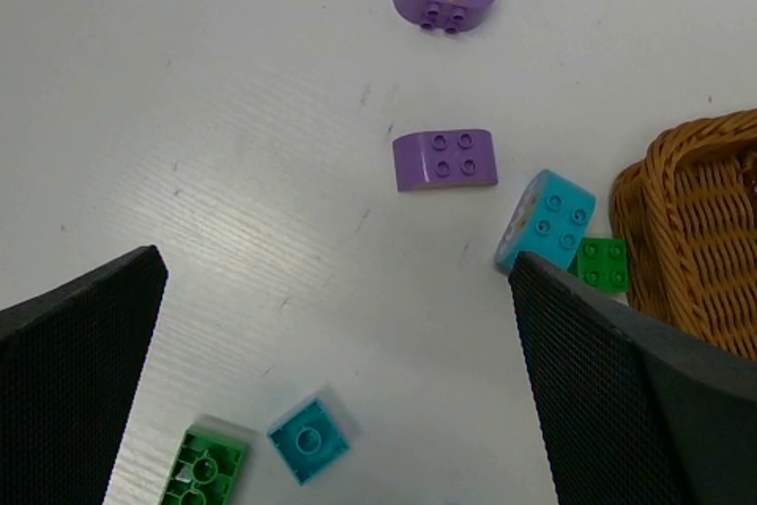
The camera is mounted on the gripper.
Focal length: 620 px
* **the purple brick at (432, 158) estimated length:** 5.8 cm
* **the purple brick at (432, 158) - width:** 3.2 cm
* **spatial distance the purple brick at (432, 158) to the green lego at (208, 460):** 20.2 cm
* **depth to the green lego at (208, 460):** 31.5 cm
